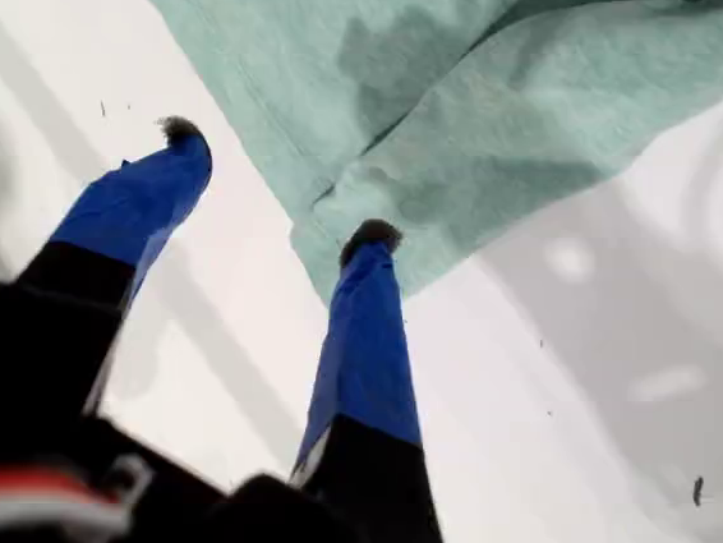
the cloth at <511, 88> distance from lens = 17.6 cm.
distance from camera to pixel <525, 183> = 19.1 cm.
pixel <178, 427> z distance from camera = 35.7 cm.
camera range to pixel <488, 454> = 24.1 cm.
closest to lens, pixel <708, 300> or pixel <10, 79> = Pixel <708, 300>.
